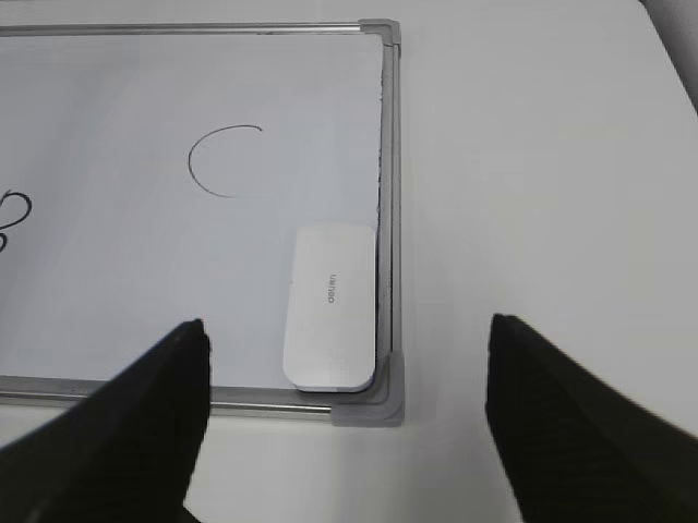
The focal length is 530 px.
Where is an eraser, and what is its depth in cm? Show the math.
Position in the image: (329, 308)
Edge pixels: (287, 307), (376, 308)
Span in the image = √((376 − 287)² + (308 − 307)²) = 89 px
Physical span ≈ 6.2 cm
Distance = focal length × physical span ÷ span in the image = 530 × 6.2 ÷ 89 = 36.9 cm
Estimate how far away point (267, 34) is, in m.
0.614
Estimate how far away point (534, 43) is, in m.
0.591
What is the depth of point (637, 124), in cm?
50.9
